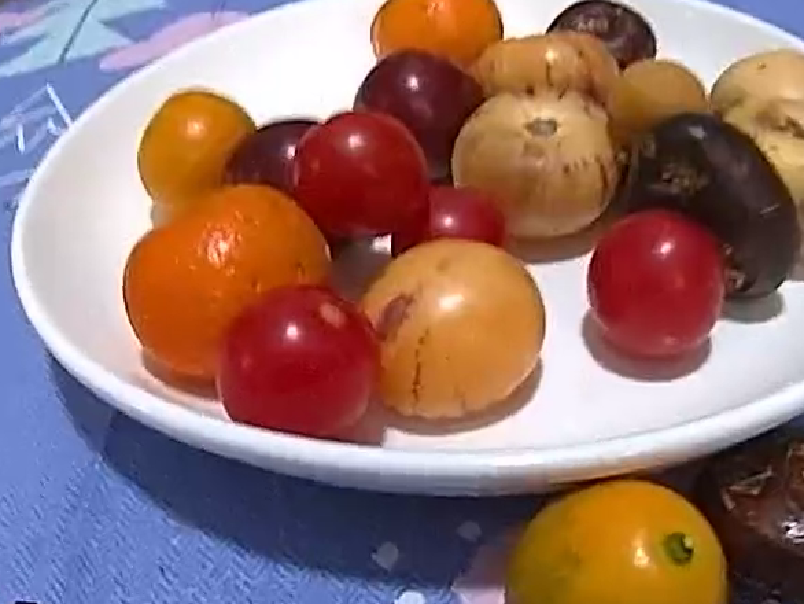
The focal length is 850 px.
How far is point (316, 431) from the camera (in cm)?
15.3
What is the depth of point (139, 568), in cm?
16.8
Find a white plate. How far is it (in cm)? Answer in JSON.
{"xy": [99, 218], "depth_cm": 23.4}
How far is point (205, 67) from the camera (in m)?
0.286
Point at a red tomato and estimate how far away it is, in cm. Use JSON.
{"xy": [656, 269], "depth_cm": 17.0}
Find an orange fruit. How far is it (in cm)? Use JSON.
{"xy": [236, 243], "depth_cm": 17.1}
